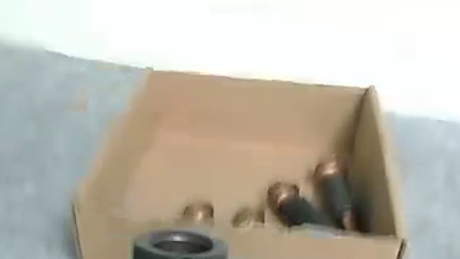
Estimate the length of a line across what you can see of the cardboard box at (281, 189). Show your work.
Real span ~ 15.0 cm
Edge pixels: (93, 167), (399, 203)
Span in pixels = sqrt((399 - 93)**2 + (203 - 167)**2) = 308 px
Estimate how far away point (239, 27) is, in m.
0.464
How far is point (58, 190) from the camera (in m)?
0.363
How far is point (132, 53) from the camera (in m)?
0.511
